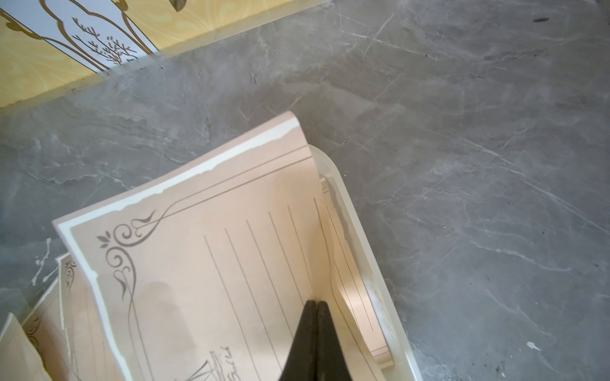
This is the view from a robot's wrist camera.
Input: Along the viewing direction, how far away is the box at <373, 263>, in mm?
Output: 232
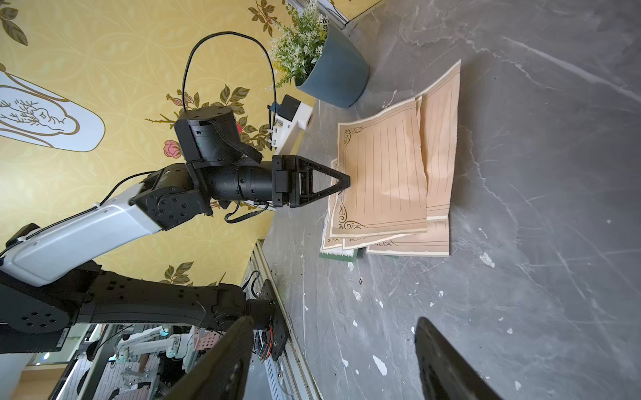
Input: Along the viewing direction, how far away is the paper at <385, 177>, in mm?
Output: 330
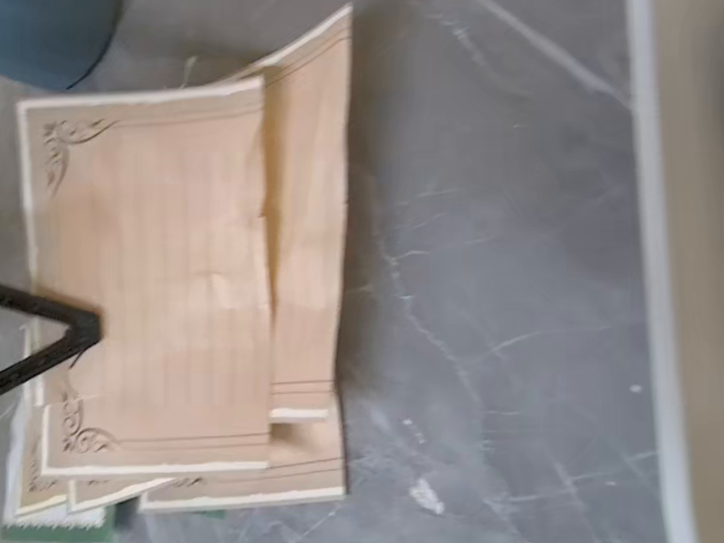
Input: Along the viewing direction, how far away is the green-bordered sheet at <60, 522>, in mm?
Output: 368
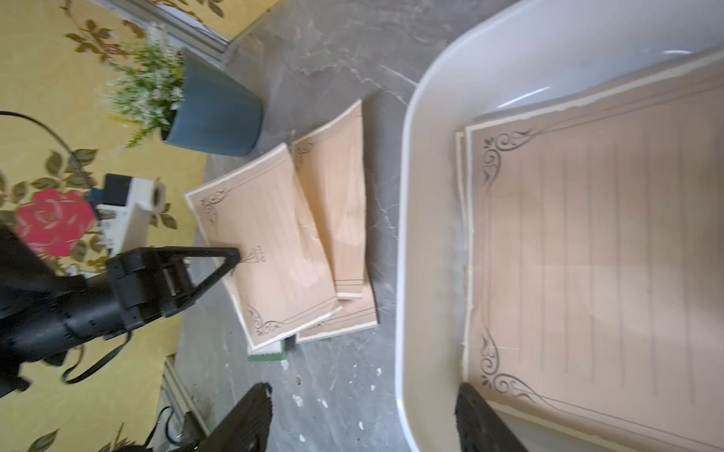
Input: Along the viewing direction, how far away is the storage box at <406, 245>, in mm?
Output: 184
